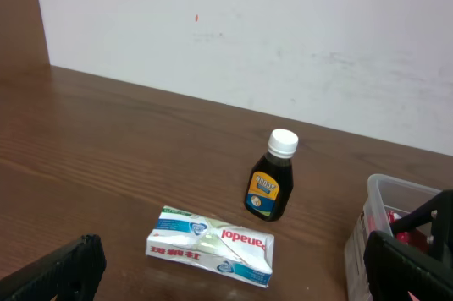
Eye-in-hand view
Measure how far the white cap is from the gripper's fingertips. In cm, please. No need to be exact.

21 centimeters

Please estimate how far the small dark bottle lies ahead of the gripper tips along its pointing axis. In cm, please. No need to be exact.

19 centimeters

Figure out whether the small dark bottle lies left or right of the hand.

right

